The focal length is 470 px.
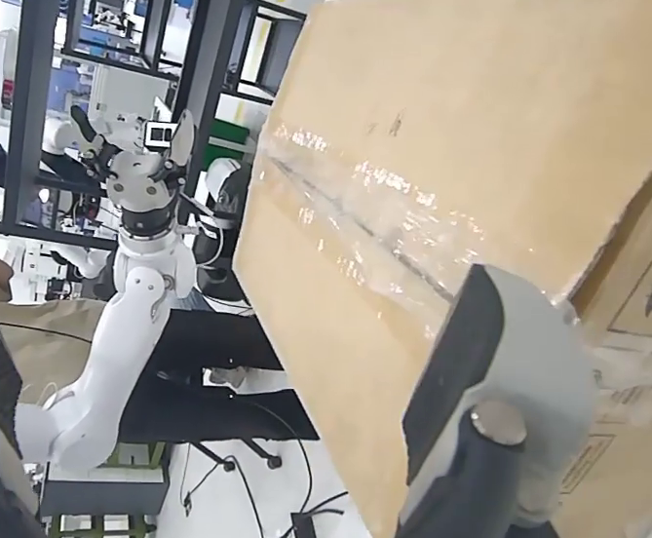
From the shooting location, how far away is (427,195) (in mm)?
228

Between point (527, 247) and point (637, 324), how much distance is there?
43mm

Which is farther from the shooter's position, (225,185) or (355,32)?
(225,185)

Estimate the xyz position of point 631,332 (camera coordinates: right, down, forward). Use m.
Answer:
(0.102, 0.022, 0.176)

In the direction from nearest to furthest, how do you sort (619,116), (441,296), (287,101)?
(619,116), (441,296), (287,101)

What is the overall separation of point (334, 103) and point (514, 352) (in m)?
0.265

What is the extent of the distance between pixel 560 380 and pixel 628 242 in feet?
0.295

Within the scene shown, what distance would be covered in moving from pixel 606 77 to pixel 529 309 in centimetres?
11.0

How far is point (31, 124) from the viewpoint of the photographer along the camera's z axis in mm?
792

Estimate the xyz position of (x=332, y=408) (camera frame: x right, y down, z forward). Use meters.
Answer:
(0.003, 0.081, 0.276)

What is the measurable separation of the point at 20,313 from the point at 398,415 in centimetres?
97.7

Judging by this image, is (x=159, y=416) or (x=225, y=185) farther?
(x=225, y=185)

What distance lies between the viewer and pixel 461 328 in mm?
98

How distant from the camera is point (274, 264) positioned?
1.210ft

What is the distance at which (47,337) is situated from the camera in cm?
91.5

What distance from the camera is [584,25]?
17.0 centimetres

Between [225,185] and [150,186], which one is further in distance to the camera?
[225,185]

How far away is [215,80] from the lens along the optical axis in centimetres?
84.5

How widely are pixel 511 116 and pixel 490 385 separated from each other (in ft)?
0.464

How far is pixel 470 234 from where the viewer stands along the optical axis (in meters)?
0.203

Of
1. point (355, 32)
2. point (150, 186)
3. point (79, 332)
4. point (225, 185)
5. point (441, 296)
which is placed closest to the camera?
point (441, 296)

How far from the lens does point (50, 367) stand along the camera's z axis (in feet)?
2.918

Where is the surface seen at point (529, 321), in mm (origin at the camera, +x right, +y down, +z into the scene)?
(36, 10, 92)
